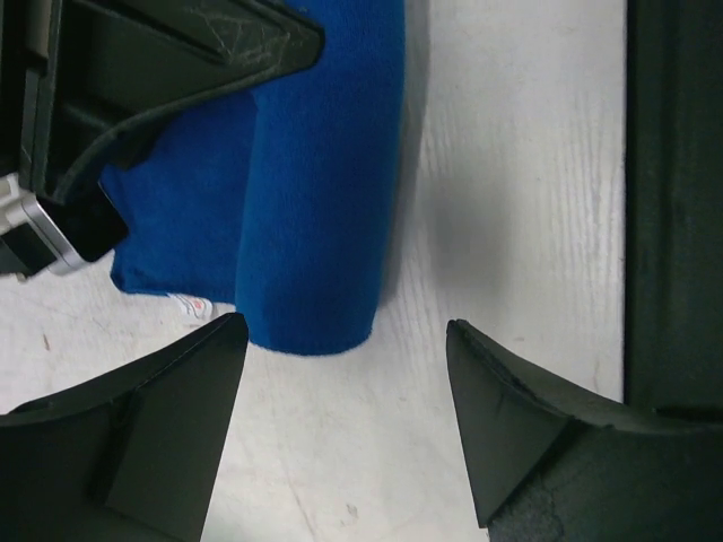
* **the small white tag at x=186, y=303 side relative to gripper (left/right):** Left.
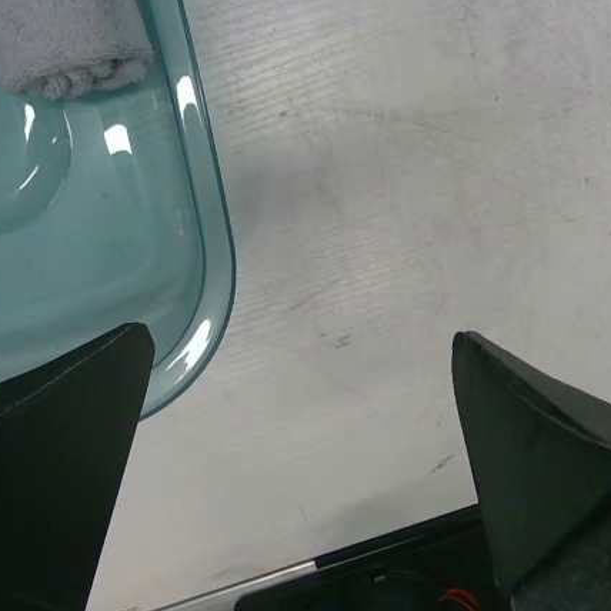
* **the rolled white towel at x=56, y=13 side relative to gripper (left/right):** Left.
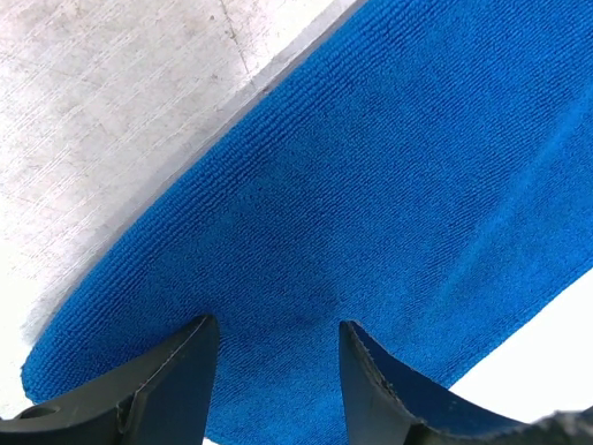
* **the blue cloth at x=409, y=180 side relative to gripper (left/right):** Right.
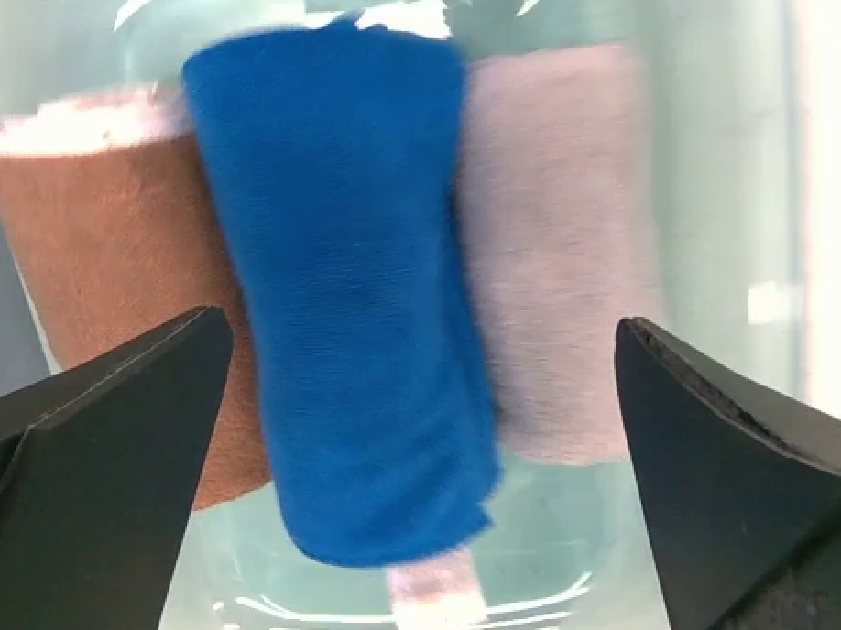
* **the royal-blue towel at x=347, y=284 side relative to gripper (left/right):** Left.
